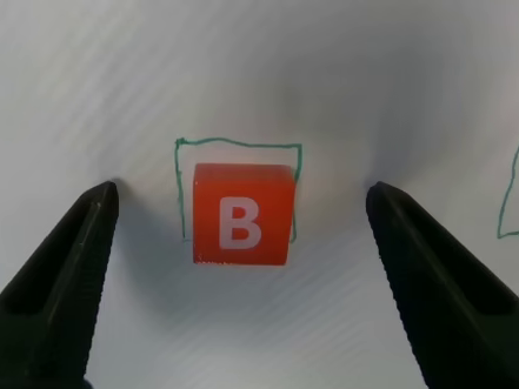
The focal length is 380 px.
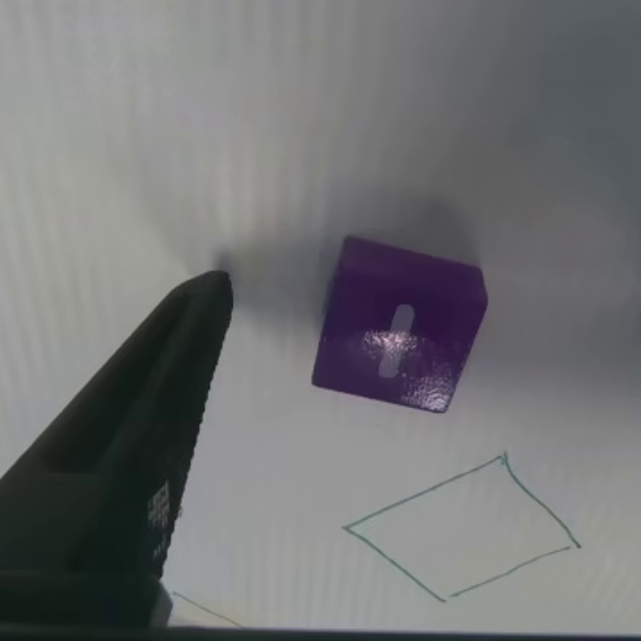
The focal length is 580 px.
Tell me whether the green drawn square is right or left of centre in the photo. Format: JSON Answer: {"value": "right"}
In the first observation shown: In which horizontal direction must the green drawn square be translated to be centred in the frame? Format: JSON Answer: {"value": "right"}
